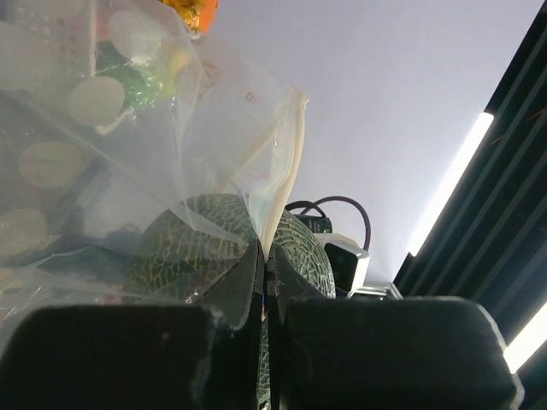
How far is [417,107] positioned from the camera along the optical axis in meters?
0.837

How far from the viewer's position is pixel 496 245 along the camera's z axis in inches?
45.21

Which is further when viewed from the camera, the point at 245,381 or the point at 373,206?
the point at 373,206

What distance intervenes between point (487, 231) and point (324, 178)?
0.732m

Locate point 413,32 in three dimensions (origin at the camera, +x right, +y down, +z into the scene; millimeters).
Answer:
(310, -391, 742)

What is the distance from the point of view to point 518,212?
1.097m

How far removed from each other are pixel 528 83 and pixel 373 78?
0.767 metres

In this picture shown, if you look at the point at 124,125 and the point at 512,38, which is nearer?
the point at 124,125

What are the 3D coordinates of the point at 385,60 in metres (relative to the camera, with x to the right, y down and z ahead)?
(0.256, -0.337, 0.765)

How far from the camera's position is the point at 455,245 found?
1.322 meters

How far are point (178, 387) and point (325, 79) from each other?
2.661ft

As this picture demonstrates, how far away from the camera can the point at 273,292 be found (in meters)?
0.088

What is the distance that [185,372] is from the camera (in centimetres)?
3.0

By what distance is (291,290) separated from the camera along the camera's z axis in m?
0.090

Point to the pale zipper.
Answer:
[293,160]

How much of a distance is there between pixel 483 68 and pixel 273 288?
94.8 centimetres

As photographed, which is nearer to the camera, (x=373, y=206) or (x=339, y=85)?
(x=339, y=85)

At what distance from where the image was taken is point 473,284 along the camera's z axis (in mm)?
1206
